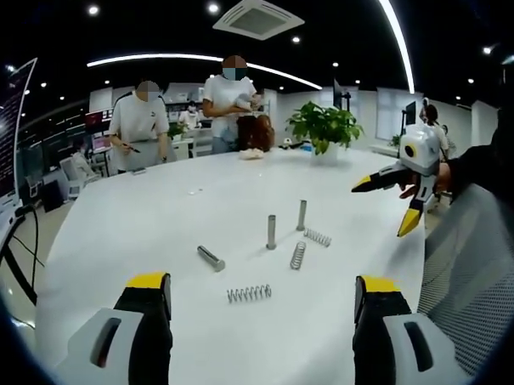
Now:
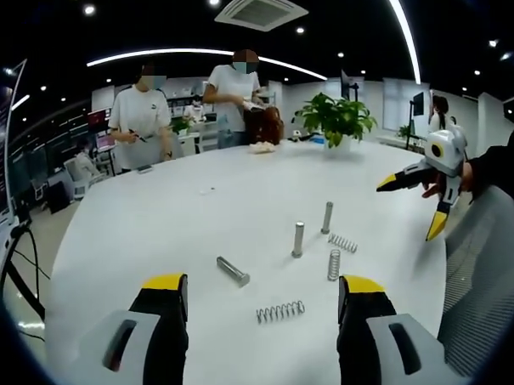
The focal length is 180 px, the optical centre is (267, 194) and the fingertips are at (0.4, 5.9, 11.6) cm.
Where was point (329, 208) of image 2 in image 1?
[303, 206]
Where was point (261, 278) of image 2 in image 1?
[235, 265]
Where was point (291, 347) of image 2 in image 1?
[257, 325]
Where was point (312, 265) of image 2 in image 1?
[284, 256]
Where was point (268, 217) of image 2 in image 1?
[249, 214]
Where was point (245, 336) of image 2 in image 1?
[218, 313]
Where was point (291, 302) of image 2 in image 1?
[260, 285]
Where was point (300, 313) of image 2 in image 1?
[267, 295]
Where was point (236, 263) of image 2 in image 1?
[213, 252]
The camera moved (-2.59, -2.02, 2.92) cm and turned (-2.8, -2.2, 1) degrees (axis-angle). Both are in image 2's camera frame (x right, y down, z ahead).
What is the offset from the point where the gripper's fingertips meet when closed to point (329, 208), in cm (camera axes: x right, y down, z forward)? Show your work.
Same point in image 1: (303, 206)
Lens distortion: too large to triangulate
Estimated depth: about 28.7 cm
Right of the camera: about 10.3 cm
Down from the camera: about 2.4 cm
Offset = (right, down, depth) - fingertips = (10.3, 2.4, 28.7) - (0.4, 5.9, 11.6) = (9.9, -3.5, 17.1) cm
Between the fingers? no
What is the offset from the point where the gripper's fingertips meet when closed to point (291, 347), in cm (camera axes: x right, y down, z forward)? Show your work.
Same point in image 1: (257, 325)
Lens distortion: too large to triangulate
Estimated depth: about 13.0 cm
Right of the camera: about 2.5 cm
Down from the camera: about 15.2 cm
Offset = (right, down, depth) - fingertips = (2.5, 15.2, 13.0) - (0.4, 5.9, 11.6) = (2.1, 9.3, 1.4) cm
Between the fingers? no
